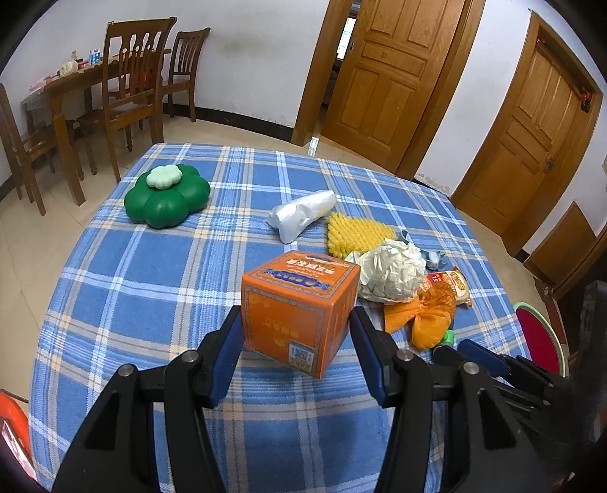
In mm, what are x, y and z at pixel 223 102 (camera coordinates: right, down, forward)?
(-664, -1273, 1625)

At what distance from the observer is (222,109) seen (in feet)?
5.50

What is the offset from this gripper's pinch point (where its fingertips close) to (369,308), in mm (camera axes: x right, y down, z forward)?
(60, 15, 61)

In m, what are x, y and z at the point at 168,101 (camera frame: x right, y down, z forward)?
(-1.283, -1.454, 1.648)

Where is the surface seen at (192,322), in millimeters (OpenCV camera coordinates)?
(-79, 51, 150)

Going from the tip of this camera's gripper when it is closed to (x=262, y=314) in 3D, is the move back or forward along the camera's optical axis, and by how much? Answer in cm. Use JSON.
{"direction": "back", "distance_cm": 2.8}

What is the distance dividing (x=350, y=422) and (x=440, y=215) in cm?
34.9

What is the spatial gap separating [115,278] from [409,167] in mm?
1800

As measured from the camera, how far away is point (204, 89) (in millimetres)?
1558

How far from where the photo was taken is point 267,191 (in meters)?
0.27

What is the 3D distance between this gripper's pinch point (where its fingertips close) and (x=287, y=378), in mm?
53

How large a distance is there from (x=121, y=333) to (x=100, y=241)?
0.11m

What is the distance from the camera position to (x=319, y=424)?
121 mm

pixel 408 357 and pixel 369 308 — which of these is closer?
pixel 408 357

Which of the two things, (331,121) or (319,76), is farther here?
(331,121)

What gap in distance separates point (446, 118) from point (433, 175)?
0.46m

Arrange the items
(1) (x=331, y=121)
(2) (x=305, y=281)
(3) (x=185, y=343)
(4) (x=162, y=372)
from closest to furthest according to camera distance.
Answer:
(4) (x=162, y=372), (2) (x=305, y=281), (3) (x=185, y=343), (1) (x=331, y=121)

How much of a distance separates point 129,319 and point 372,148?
79.20 inches

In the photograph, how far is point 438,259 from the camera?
23.7 cm

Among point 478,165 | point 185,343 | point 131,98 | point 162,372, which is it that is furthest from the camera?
point 478,165

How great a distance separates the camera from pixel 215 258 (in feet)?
0.63

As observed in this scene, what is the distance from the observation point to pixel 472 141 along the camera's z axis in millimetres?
1172

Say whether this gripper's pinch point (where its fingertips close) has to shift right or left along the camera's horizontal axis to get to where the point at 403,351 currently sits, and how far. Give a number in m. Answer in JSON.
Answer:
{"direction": "right", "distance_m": 0.039}

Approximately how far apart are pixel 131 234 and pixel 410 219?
0.35 metres

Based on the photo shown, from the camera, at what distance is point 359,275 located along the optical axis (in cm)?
11.8

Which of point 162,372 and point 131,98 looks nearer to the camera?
point 162,372

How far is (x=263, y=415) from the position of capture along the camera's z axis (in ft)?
0.39
